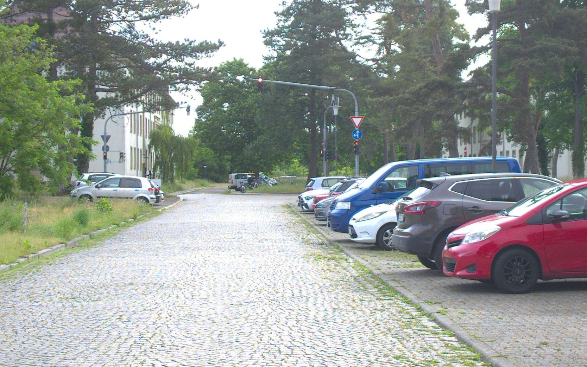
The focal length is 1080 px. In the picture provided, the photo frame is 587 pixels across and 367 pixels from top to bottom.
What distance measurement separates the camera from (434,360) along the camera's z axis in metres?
9.26

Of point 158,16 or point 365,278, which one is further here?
point 158,16

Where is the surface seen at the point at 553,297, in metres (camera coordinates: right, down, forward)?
(3.30, 1.44, 13.78)

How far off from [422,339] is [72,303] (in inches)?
184

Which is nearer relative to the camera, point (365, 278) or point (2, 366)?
point (2, 366)

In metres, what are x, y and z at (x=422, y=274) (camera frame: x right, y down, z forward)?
(2.07, 1.45, 17.35)

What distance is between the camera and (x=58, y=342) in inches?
386

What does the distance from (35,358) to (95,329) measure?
1765mm

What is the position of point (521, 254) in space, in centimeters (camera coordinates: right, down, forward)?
(295, 91, 1407)

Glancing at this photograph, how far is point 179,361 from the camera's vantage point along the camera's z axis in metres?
8.80

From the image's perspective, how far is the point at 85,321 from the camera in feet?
37.3

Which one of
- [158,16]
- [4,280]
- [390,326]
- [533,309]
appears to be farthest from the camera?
[158,16]

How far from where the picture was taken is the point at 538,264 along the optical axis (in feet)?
46.3

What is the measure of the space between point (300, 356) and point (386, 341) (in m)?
1.35

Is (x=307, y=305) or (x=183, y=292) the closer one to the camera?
(x=307, y=305)

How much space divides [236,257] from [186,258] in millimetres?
943

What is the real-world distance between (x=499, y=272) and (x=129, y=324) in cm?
529

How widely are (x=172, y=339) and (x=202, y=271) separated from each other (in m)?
7.02

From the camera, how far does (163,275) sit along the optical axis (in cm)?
1633

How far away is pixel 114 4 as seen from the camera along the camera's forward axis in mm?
64790

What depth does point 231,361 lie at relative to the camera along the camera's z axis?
873cm

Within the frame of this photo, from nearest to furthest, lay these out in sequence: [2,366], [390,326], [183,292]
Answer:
[2,366] → [390,326] → [183,292]

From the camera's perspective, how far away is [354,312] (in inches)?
482
